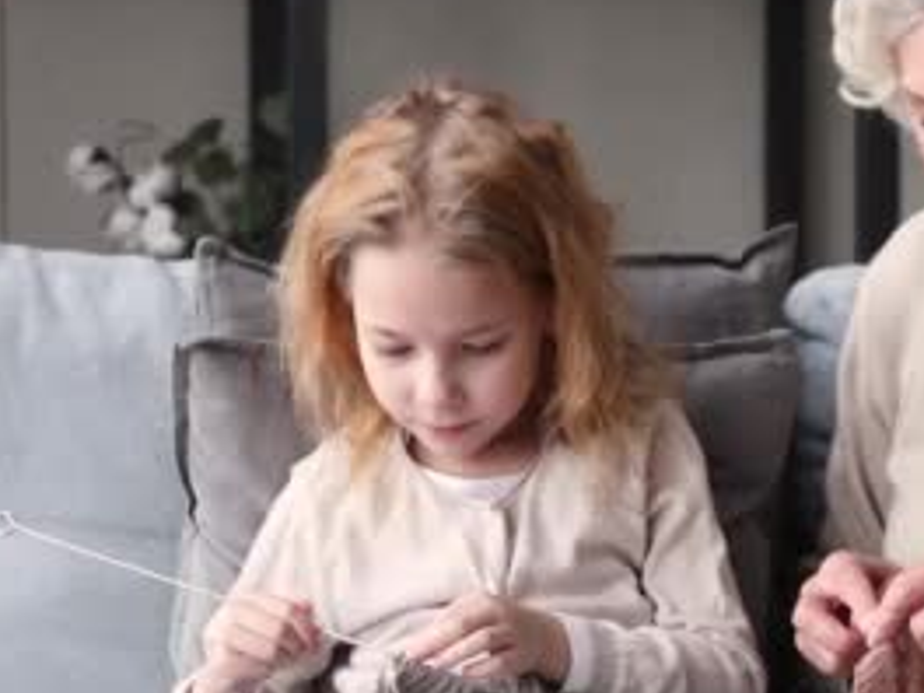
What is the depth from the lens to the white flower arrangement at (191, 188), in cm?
335.4
